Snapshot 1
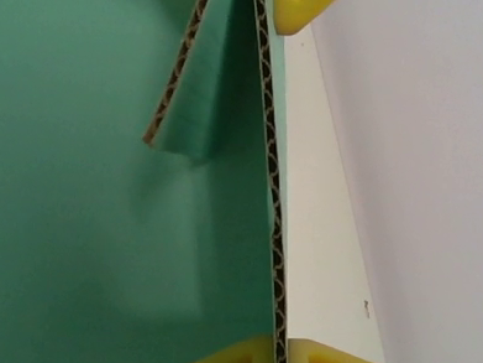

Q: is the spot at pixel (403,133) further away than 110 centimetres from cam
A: no
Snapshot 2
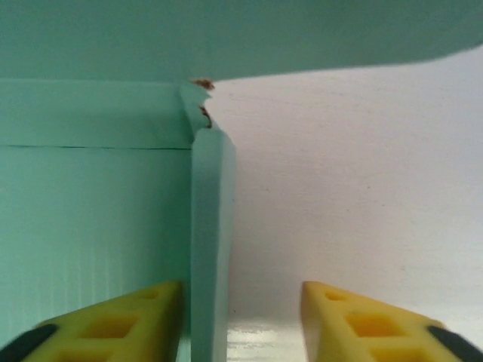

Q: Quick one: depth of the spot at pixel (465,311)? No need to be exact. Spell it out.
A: ten centimetres
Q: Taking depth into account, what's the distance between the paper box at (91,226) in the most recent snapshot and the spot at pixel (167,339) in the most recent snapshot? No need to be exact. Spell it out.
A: five centimetres
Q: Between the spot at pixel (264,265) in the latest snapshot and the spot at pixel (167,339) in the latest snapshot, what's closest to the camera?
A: the spot at pixel (167,339) in the latest snapshot
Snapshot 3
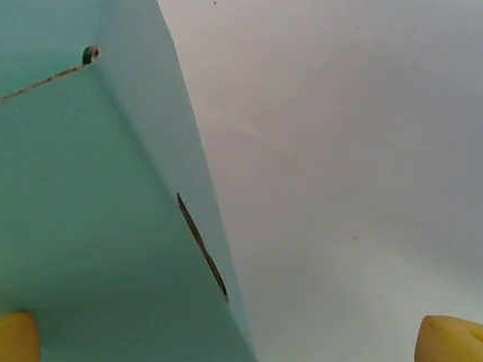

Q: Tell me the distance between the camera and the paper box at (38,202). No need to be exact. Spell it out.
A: eight centimetres
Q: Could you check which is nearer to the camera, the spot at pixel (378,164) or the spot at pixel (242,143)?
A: the spot at pixel (378,164)
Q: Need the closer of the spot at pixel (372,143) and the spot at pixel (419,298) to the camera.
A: the spot at pixel (419,298)
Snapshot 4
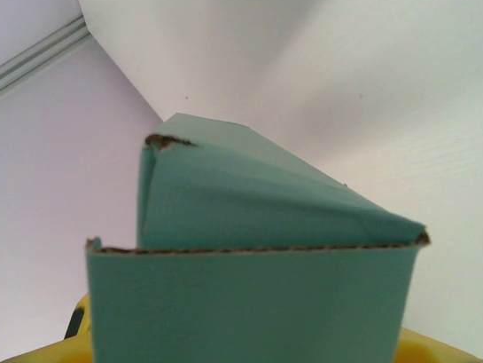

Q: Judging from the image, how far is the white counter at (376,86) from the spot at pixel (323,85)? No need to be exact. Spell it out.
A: five centimetres
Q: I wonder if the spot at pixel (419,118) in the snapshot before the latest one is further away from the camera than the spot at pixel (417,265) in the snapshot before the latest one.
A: yes
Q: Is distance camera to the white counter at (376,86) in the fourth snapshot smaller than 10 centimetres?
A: no
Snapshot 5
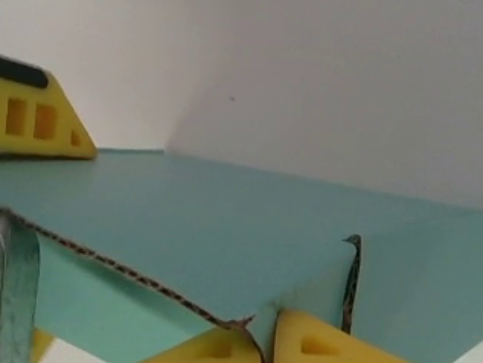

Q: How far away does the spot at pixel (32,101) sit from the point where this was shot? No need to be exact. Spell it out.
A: eighteen centimetres
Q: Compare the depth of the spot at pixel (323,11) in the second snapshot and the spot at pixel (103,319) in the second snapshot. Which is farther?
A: the spot at pixel (323,11) in the second snapshot
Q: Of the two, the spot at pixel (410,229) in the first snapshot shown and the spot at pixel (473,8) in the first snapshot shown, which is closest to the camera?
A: the spot at pixel (473,8) in the first snapshot shown
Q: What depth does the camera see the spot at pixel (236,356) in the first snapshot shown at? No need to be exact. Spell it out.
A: eight centimetres
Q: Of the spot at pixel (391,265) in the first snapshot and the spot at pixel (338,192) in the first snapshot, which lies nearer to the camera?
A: the spot at pixel (338,192) in the first snapshot
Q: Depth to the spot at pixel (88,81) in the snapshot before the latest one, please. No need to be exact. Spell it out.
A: seventy-six centimetres
